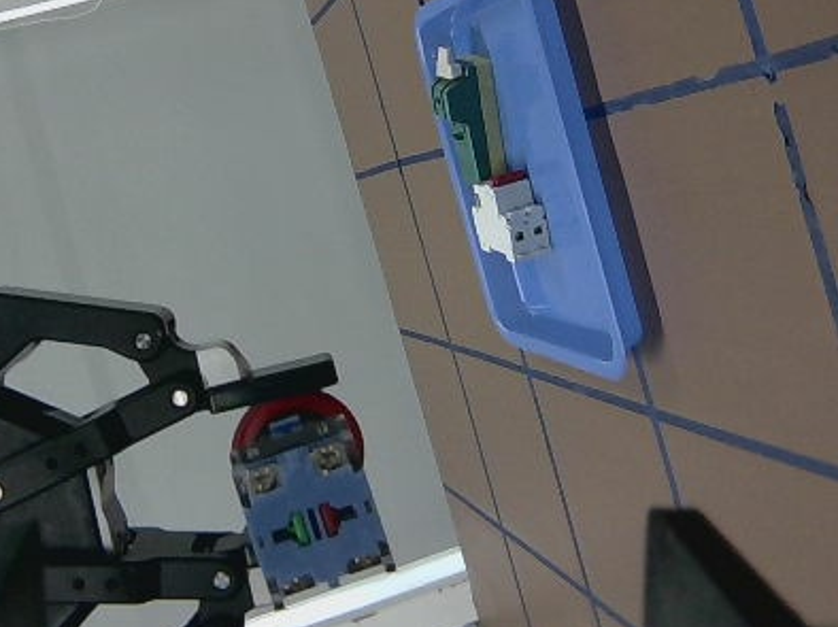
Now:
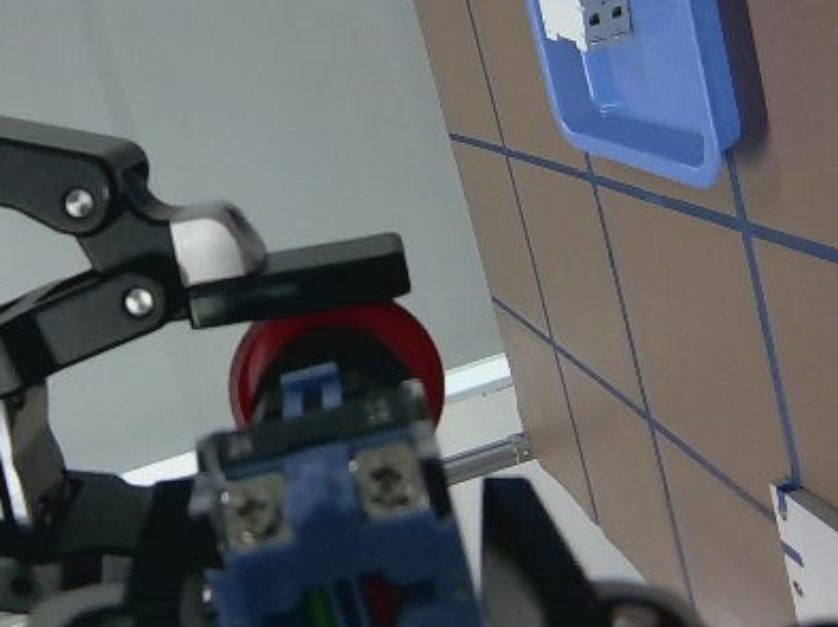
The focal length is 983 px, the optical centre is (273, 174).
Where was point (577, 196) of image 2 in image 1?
[515, 387]
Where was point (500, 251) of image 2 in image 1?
[450, 441]
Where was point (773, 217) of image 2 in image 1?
[674, 405]
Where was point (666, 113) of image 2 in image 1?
[583, 316]
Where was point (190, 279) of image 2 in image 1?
moved
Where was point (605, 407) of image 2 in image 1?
[551, 589]
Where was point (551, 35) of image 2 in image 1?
[485, 246]
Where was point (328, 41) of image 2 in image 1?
[283, 239]
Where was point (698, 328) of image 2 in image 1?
[625, 507]
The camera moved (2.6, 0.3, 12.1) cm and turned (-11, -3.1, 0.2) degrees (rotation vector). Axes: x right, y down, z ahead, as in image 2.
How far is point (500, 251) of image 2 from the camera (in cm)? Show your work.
Same point in image 1: (450, 441)
Lens distortion: small
Without the rotation = (450, 441) rotated by (11, 3.1, -0.2) degrees = (500, 247)
Shift in y = 247 - 251 = -4 px, too small to triangulate
Depth ≈ 129.4 cm
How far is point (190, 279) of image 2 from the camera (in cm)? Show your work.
Same point in image 1: it moved, so can't triangulate
Depth ≈ 16.6 cm
